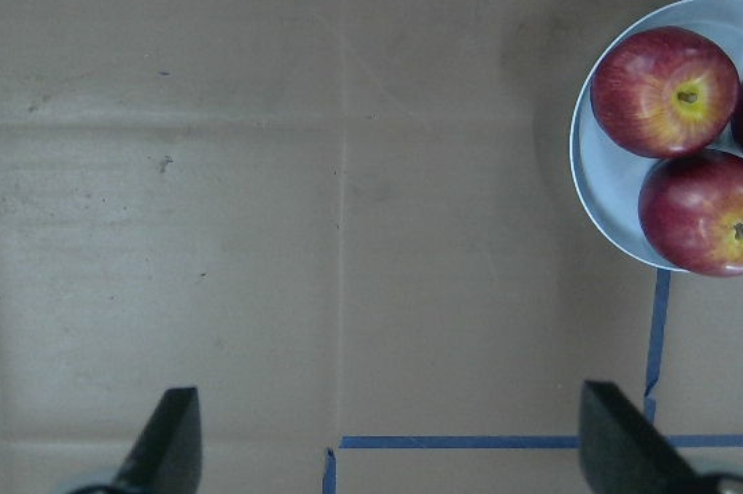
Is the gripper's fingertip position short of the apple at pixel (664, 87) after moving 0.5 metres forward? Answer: No.
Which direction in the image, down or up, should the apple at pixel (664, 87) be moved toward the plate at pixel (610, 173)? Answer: Down.
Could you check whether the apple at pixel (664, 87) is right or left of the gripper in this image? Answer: Right.
